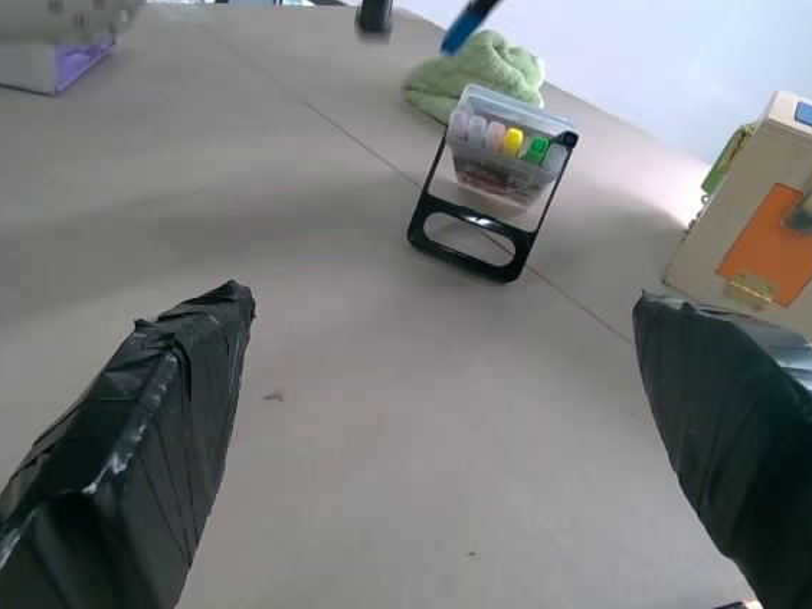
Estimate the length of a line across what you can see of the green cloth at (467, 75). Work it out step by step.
True size ≈ 13.7 cm
Edges: (403, 87), (542, 62)
Size in the image = sqrt((542 - 403)^2 + (87 - 62)^2) = 141 px
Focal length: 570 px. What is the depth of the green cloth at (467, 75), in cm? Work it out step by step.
Distance = focal length * true size / size in the image = 570 * 13.7 / 141 = 55.4 cm
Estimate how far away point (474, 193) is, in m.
0.43
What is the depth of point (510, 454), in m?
0.26
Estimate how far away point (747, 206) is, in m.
0.35
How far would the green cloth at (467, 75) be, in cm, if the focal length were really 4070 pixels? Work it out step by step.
Distance = focal length * true size / size in the image = 4070 * 13.7 / 141 = 395.5 cm
